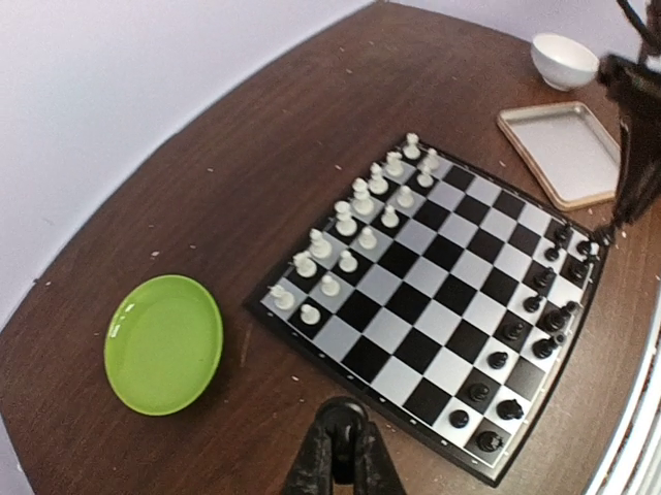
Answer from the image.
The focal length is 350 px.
the spot at (508, 143) depth estimate = 0.409 metres
depth to the spot at (429, 106) = 0.457 metres
closest between the spot at (428, 137) and the spot at (508, 457) = the spot at (508, 457)
the spot at (402, 113) z distance from camera = 0.454 metres
front-most of the spot at (416, 43), the spot at (71, 238) = the spot at (71, 238)
3D dist the spot at (71, 238) to the spot at (508, 457) = 0.626 metres
